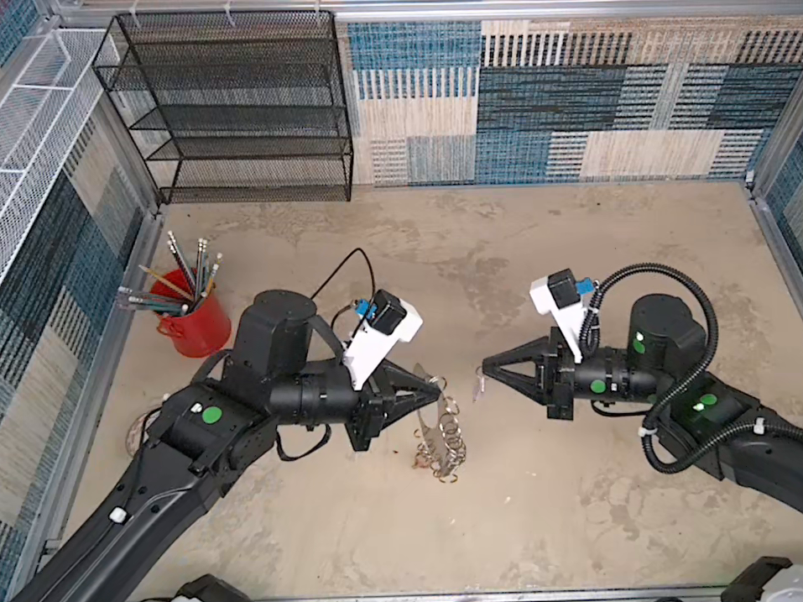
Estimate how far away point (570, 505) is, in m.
0.860
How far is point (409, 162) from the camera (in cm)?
122.7
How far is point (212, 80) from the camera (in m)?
1.082
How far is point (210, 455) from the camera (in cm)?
49.6
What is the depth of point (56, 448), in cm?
95.8
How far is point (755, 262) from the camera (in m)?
1.127
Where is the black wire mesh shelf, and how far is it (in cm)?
(252, 106), 111.5 cm
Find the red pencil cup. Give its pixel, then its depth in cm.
(195, 326), 93.8 cm
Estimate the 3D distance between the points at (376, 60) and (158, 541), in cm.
80.3
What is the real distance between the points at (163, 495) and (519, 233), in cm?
80.8
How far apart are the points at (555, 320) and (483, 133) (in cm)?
59.4
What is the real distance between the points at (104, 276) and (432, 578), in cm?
74.2
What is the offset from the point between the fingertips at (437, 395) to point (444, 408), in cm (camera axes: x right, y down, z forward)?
0.7, 1.1, -1.0
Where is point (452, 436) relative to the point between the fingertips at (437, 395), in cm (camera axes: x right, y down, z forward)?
1.6, 4.3, -0.2
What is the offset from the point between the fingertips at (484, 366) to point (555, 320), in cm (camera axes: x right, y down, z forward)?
7.0, -5.8, -5.6
